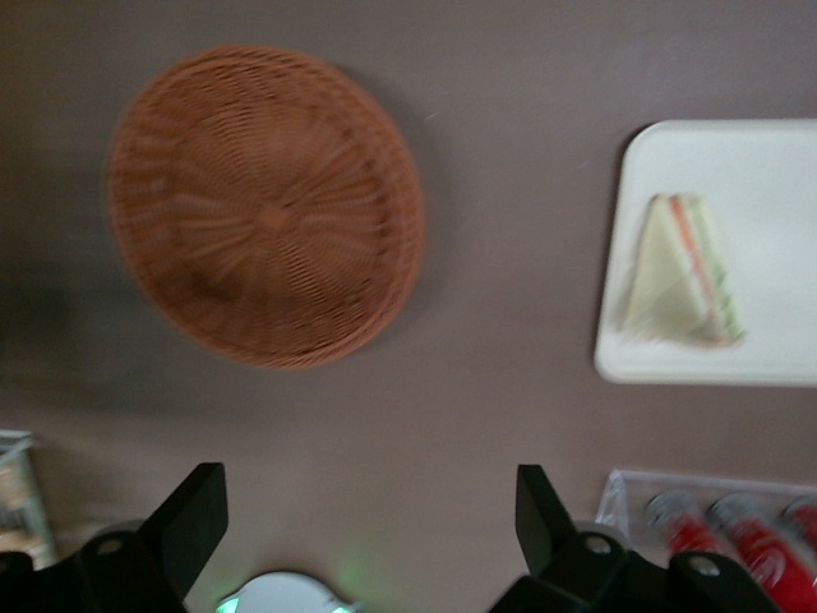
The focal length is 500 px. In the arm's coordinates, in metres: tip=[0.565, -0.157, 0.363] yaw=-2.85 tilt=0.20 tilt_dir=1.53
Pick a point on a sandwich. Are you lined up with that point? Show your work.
Sandwich: pixel (677, 275)
Going straight down, the gripper lands at: (417, 254)
Error right in the picture ≈ 0.258 m
Error up in the picture ≈ -0.032 m
Picture right, in the arm's axes = (cos(yaw), sin(yaw)) = (cos(-2.85), sin(-2.85)) = (-0.958, -0.287)
Picture up, in the arm's axes = (-sin(yaw), cos(yaw)) = (0.287, -0.958)
Move = error right · picture right + error up · picture up = 0.258 · (-0.958, -0.287) + (-0.032) · (0.287, -0.958) = (-0.256, -0.043) m
Target = tip + move = (0.565, -0.157) + (-0.256, -0.043) = (0.309, -0.200) m
Length of the move = √((-0.256)² + (-0.043)²) = 0.260 m
Lined up (within 0.02 m)? 0.260 ≥ 0.02, so no
